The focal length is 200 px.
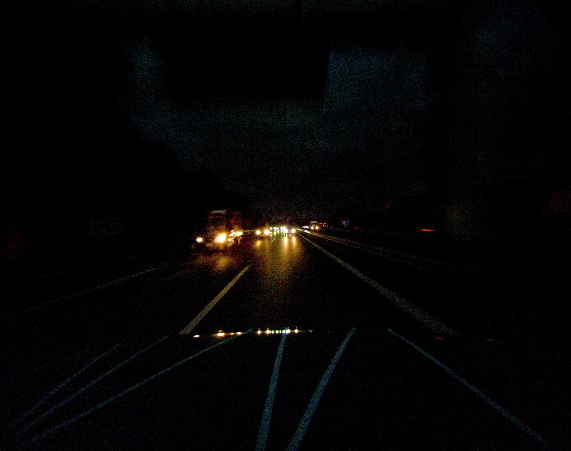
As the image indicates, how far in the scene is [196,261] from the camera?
10.1 meters

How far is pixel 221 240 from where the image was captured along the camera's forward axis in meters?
13.5

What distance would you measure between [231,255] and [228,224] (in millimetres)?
3419

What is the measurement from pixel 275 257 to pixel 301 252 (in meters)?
1.99

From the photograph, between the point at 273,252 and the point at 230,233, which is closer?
the point at 273,252

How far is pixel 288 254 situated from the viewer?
11.5 m

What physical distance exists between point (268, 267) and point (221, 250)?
24.4 feet

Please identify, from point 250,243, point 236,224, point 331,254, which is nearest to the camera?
point 331,254

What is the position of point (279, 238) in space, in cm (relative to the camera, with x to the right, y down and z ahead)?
(-88, 139, 2552)

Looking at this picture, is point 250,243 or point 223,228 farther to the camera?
point 250,243

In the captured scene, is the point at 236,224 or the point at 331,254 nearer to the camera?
the point at 331,254

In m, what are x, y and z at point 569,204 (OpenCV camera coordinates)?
(75.48, -6.29, 53.54)

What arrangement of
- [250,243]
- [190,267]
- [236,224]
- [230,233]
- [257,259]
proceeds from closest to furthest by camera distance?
[190,267]
[257,259]
[230,233]
[236,224]
[250,243]

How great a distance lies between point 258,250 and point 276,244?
4.20 meters

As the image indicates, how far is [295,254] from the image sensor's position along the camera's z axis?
1157 centimetres

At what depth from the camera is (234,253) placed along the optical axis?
510 inches

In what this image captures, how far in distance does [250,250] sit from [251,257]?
3.46 metres

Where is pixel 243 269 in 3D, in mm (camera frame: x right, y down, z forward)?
(-1693, 1635, 7835)

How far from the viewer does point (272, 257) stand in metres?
10.5

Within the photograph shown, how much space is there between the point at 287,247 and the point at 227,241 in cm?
441

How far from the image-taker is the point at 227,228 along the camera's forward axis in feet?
46.9

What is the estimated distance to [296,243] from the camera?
18118 mm

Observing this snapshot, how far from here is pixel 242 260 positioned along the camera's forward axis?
10091mm
